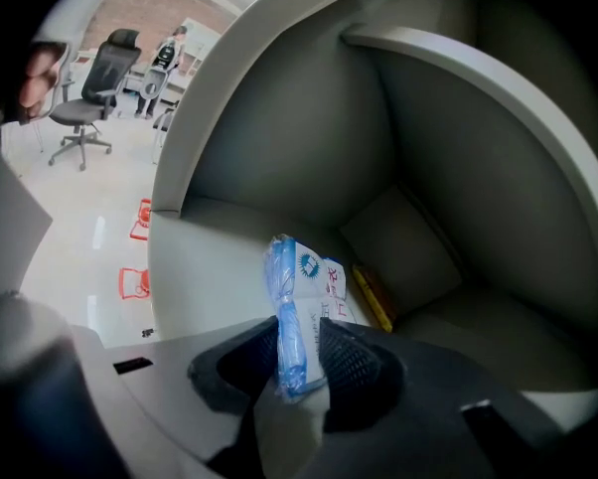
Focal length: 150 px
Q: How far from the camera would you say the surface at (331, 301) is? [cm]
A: 12 centimeters
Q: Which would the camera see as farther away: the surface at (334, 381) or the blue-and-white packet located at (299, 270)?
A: the blue-and-white packet located at (299, 270)
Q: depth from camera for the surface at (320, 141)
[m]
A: 0.15 meters
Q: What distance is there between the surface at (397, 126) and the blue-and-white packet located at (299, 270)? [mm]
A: 238 millimeters
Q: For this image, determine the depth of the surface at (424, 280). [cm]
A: 28 centimeters
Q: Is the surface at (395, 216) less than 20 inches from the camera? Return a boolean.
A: true
